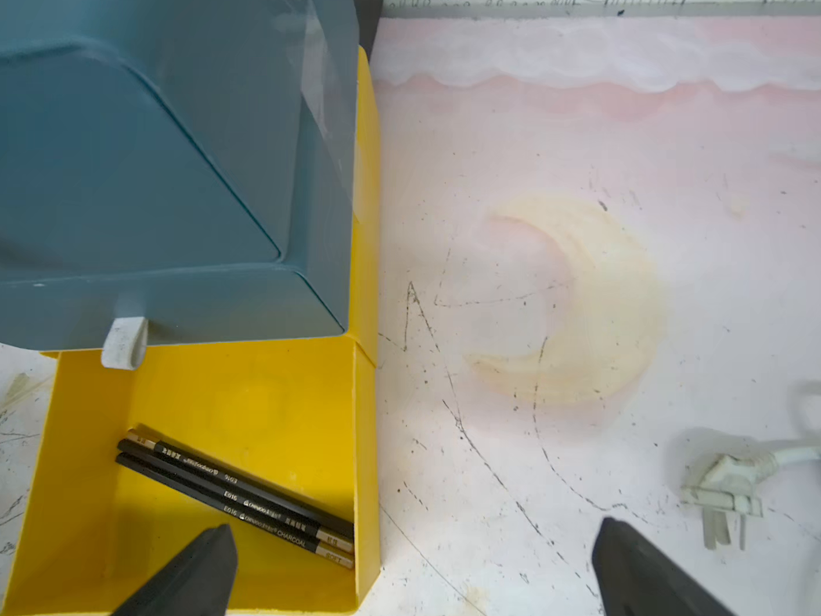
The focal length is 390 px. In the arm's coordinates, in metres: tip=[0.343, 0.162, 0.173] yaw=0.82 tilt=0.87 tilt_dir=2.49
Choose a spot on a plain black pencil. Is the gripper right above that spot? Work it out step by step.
Plain black pencil: pixel (301, 523)
Spot straight below the gripper: (440, 520)
Offset right in the image ≈ -0.086 m
Offset up in the image ≈ -0.003 m
Image right, in the arm's axes = (cos(yaw), sin(yaw)) = (cos(0.82), sin(0.82)) = (0.682, 0.731)
Image up, in the arm's axes = (-sin(yaw), cos(yaw)) = (-0.731, 0.682)
Move = offset right × image right + offset up × image up = -0.086 × (0.682, 0.731) + (-0.003) × (-0.731, 0.682) = (-0.056, -0.065) m
Goal = tip + move = (0.343, 0.162) + (-0.056, -0.065) = (0.287, 0.097) m
Distance to move = √((-0.056)² + (-0.065)²) = 0.086 m
Lined up (within 0.02 m)? 0.086 ≥ 0.02, so no
